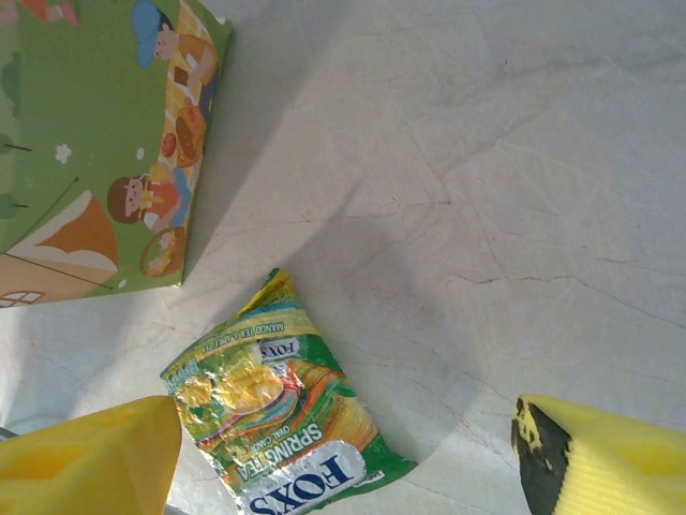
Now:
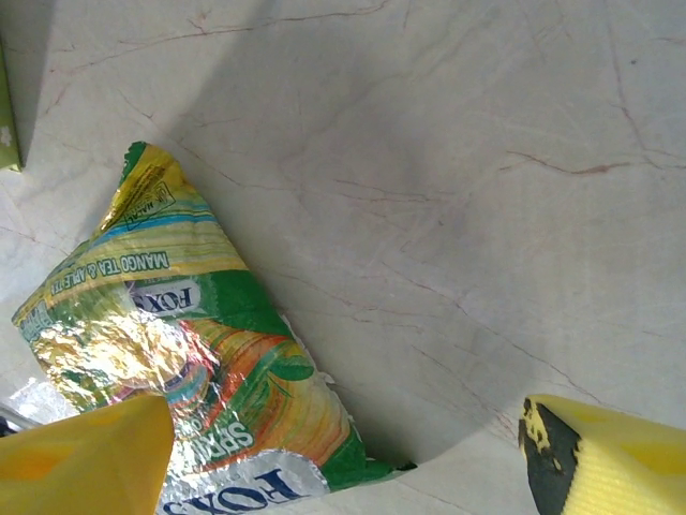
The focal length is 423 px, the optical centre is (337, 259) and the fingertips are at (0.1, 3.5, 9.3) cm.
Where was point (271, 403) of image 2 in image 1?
[334, 410]
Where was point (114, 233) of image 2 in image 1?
[253, 314]
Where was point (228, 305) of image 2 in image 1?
[313, 352]
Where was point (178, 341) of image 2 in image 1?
[281, 375]
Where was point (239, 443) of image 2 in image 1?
[313, 438]
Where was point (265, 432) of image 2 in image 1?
[329, 429]
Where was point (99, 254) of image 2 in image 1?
[241, 326]
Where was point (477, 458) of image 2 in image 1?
[453, 453]
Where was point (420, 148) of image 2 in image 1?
[411, 273]
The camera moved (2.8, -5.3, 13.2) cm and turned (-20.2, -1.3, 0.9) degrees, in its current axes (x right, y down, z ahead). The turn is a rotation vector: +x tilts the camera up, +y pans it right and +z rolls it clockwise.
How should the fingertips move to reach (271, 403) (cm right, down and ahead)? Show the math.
Same point in image 1: (334, 410)
Lens distortion: small
Corrected for the turn = (334, 410) rotated by (20.2, 1.3, -0.9) degrees = (345, 255)
Shift in y = 255 - 403 = -148 px
Pixels from centre = 255 - 259 = -4 px
Depth = (focal length * move down - pixels from centre * move ahead) / shift = (423 * (-5.3) - (-4) * 13.2) / (-148) = (-2241.9 - (-52.8)) / (-148) = -2189.1 / (-148) = 14.8 cm
Right of the camera = (x - centre x) * depth / focal length = (271 - 337) * 14.8 / 423 = -2.3 cm
Down from the camera = (y - centre y) * depth / focal length = (403 - 259) * 14.8 / 423 = 5.0 cm
Offset = (right, down, depth) - fingertips = (-2.3, 5.0, 14.8) - (0.1, 3.5, 9.3) = (-2.4, 1.5, 5.5) cm
Between the fingers? no
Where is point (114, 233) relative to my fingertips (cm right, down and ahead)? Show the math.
Same point in image 1: (253, 314)
Lens distortion: small
Corrected for the turn = (253, 314) rotated by (20.2, 1.3, -0.9) degrees = (261, 164)
Shift in x = 261 - 114 = 147 px
Pixels from centre = 261 - 337 = -76 px
Depth = (focal length * move right - pixels from centre * move ahead) / shift = (423 * 2.8 - (-76) * 13.2) / 147 = (1184.4 - (-1003.2)) / 147 = 2187.6 / 147 = 14.9 cm
Right of the camera = (x - centre x) * depth / focal length = (114 - 337) * 14.9 / 423 = -7.9 cm
Down from the camera = (y - centre y) * depth / focal length = (233 - 259) * 14.9 / 423 = -0.9 cm
Offset = (right, down, depth) - fingertips = (-7.9, -0.9, 14.9) - (0.1, 3.5, 9.3) = (-8.0, -4.4, 5.6) cm
Between the fingers? no
